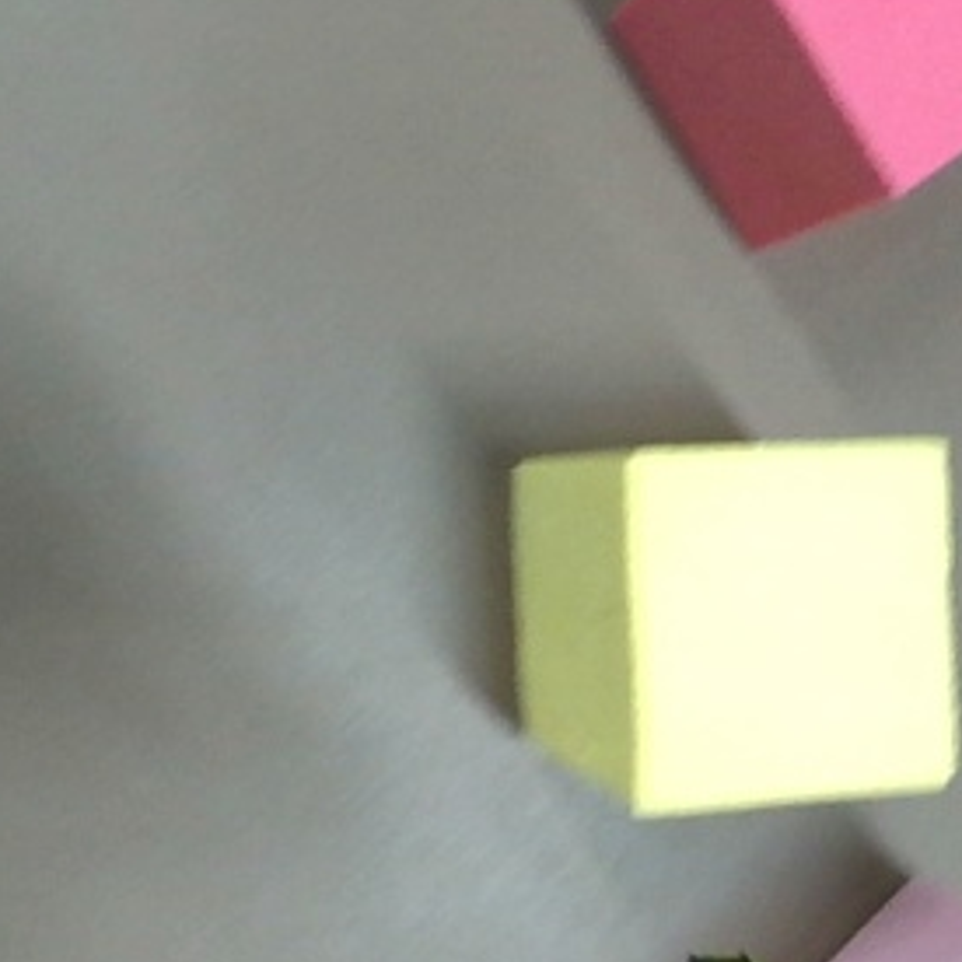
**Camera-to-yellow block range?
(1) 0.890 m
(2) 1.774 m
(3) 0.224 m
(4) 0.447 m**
3

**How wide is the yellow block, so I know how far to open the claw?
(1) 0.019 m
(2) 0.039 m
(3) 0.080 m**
3

